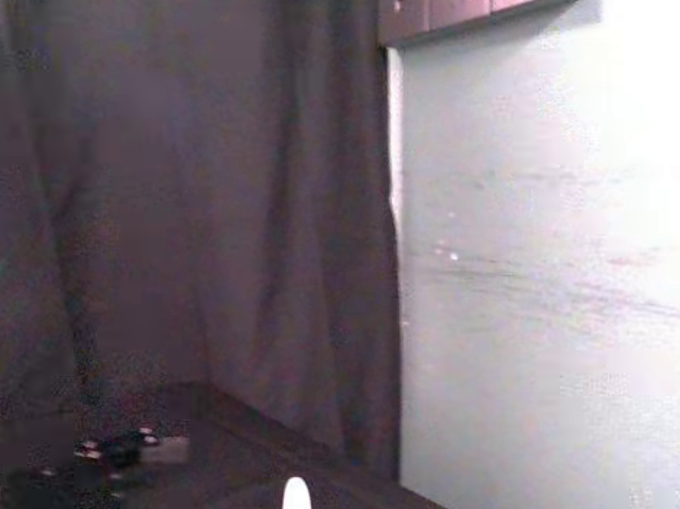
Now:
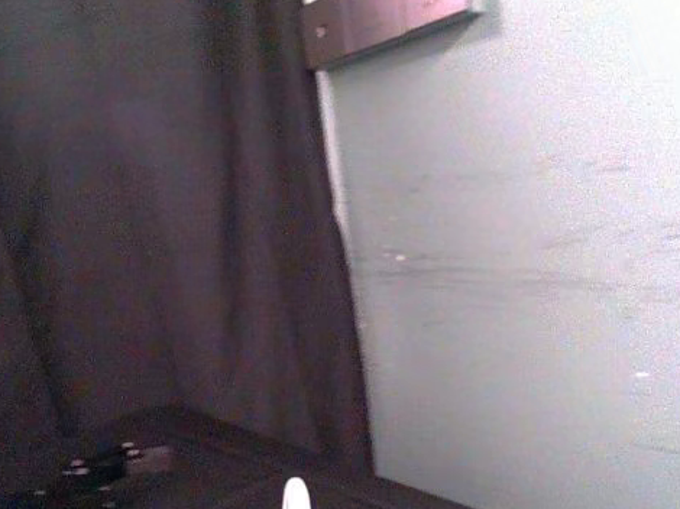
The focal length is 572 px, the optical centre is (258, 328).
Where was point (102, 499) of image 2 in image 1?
[111, 487]
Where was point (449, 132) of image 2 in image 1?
[525, 127]
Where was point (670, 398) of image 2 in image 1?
out of view
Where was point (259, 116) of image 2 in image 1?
[321, 92]
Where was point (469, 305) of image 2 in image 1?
[522, 316]
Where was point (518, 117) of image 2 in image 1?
[606, 117]
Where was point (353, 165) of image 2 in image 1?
[415, 153]
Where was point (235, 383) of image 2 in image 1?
[265, 368]
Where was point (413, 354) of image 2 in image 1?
[454, 360]
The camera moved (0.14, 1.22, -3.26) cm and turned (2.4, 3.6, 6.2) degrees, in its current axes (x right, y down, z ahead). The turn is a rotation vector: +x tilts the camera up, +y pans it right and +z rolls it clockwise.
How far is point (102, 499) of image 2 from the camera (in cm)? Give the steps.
In image 1: (111, 487)
Lens distortion: small
With the camera's turn undone = (111, 487) rotated by (-2.4, -3.6, -6.2) degrees = (90, 534)
Shift in y = 534 - 499 = 35 px
Pixels from centre = 534 - 328 = 206 px
Depth = (focal length * move down - pixels from centre * move ahead) / shift = (572 * 1.22 - 206 * (-3.26)) / 35 = (697.84 - (-671.56)) / 35 = 1369.4 / 35 = 39.1 cm
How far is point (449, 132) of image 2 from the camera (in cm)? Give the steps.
In image 1: (525, 127)
Lens distortion: small
With the camera's turn undone = (525, 127) rotated by (-2.4, -3.6, -6.2) degrees = (458, 134)
Shift in x = 458 - 449 = 9 px, too small to triangulate
Depth: about 76.1 cm
